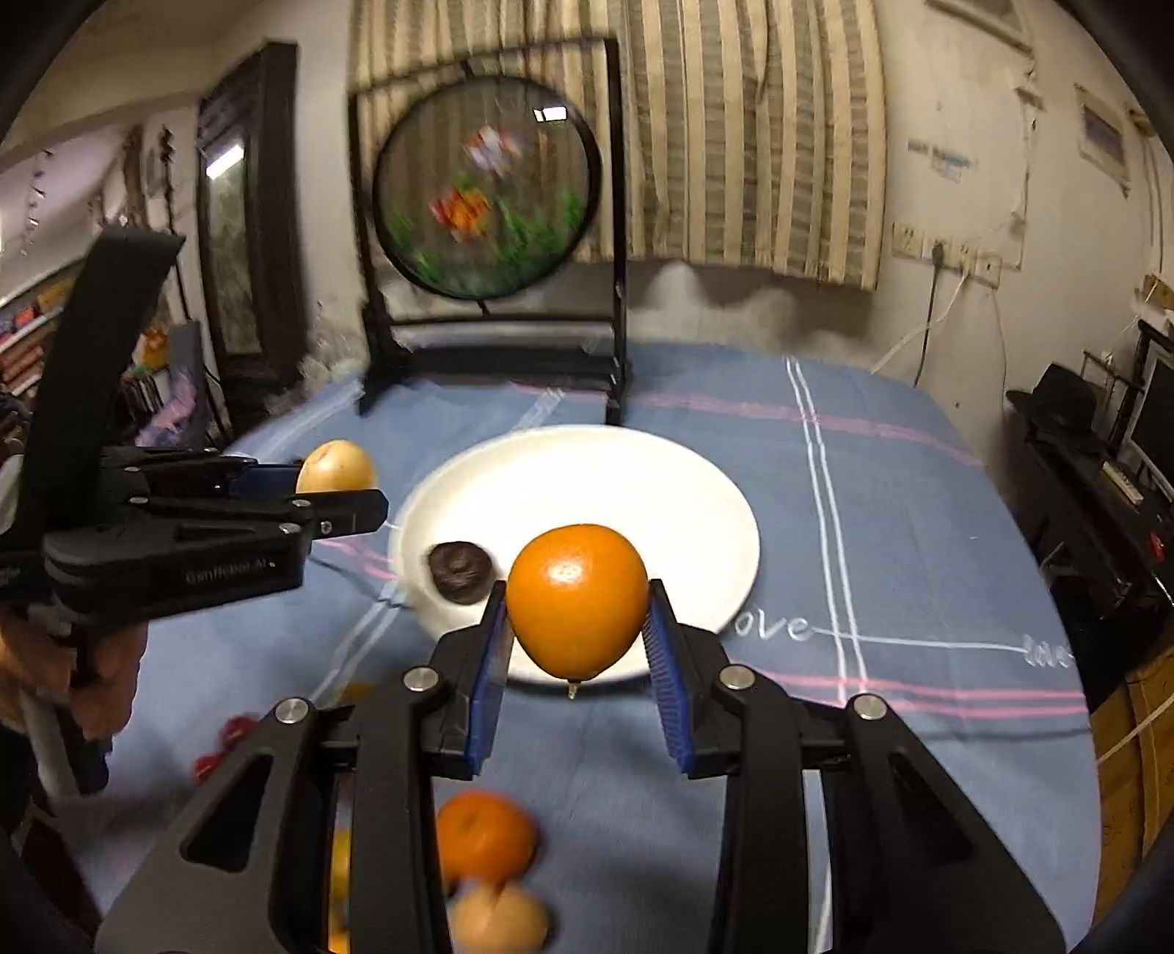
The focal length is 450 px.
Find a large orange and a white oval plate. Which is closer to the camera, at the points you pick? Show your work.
Large orange: pixel (577, 588), depth ≈ 9.9 cm
White oval plate: pixel (511, 488), depth ≈ 38.1 cm
Comparison: 9.9 < 38.1
Closer to the camera: large orange
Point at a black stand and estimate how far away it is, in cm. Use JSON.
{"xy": [556, 365], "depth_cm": 53.9}
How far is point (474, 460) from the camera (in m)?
0.38
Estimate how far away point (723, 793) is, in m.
0.18
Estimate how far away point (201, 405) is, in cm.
143.6
